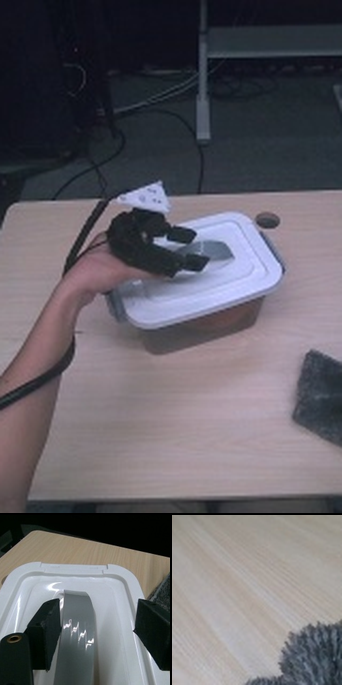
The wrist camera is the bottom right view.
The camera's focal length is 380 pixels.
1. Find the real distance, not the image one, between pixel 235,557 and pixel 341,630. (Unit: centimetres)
12.2 cm
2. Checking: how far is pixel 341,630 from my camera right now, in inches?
5.5 in
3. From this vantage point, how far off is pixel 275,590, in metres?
0.215 m
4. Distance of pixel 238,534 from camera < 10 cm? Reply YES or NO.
NO
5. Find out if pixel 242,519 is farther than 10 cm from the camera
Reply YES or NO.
YES
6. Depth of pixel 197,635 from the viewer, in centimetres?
21.7 cm
